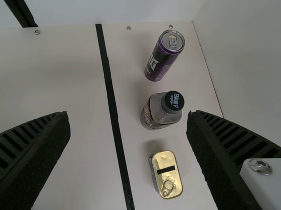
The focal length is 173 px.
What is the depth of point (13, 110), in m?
0.402
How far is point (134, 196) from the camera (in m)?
0.399
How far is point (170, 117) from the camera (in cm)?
32.9
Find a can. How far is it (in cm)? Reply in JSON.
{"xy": [163, 58], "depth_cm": 37.9}
